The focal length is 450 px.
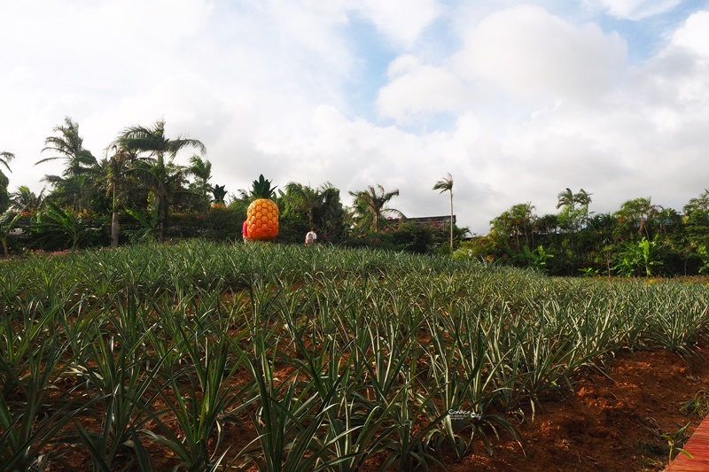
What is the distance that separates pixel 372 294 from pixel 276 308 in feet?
2.86

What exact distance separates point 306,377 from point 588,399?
5.98 ft

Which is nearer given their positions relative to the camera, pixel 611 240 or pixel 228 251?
pixel 228 251

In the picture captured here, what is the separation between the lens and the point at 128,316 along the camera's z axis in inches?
110

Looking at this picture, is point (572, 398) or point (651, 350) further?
point (651, 350)

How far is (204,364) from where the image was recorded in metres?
2.54

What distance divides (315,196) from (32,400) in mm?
23033

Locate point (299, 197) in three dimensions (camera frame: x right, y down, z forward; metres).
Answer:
(-2.95, -2.11, 24.48)

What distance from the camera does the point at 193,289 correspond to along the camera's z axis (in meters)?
4.83

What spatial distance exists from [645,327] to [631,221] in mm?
17943

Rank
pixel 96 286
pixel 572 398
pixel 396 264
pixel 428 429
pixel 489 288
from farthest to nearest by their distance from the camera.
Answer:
1. pixel 396 264
2. pixel 489 288
3. pixel 96 286
4. pixel 572 398
5. pixel 428 429

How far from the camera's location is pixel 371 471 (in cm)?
190

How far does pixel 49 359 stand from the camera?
216cm

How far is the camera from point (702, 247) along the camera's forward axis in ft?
58.2

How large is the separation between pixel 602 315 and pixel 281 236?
18352 millimetres

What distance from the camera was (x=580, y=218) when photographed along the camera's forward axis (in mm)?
21188

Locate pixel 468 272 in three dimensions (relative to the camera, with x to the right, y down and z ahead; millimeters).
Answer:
(1935, 617, 7691)

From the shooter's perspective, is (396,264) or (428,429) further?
(396,264)

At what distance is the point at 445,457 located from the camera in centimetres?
209

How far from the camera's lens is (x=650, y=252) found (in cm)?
1795

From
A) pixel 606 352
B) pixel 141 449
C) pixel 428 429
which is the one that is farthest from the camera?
pixel 606 352

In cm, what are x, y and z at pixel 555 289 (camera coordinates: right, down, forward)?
(297, 79, 671)

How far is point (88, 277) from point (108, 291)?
1.64ft
